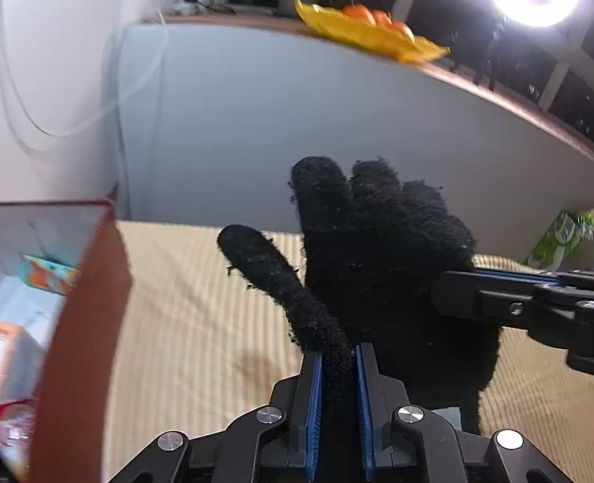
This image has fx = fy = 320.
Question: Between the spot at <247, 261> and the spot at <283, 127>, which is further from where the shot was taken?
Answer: Comparing the spot at <247, 261> and the spot at <283, 127>, the more distant object is the spot at <283, 127>.

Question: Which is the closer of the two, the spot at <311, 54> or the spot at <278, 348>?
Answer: Looking at the spot at <311, 54> and the spot at <278, 348>, what sits nearer the lens is the spot at <278, 348>.

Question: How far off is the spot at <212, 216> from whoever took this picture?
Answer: The camera is separated from the spot at <212, 216> by 673 millimetres.

